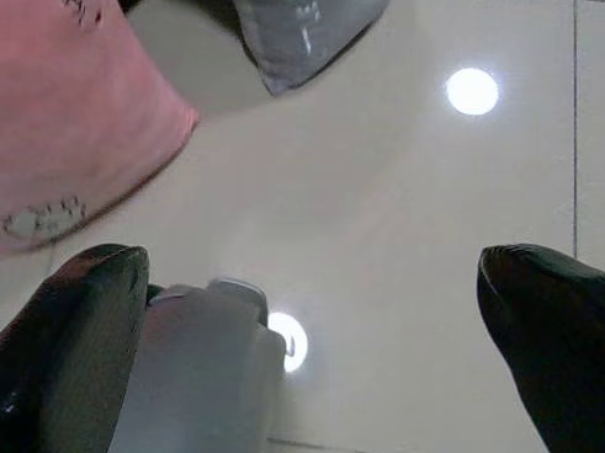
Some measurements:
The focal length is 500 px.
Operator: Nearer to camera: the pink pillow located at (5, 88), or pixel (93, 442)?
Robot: pixel (93, 442)
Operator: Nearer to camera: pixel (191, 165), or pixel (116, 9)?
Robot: pixel (116, 9)
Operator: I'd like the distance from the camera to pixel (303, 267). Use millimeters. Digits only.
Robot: 545
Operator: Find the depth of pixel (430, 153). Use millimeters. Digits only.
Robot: 588
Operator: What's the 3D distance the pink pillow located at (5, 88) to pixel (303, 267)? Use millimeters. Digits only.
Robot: 328
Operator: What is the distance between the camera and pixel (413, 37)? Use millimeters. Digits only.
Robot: 622
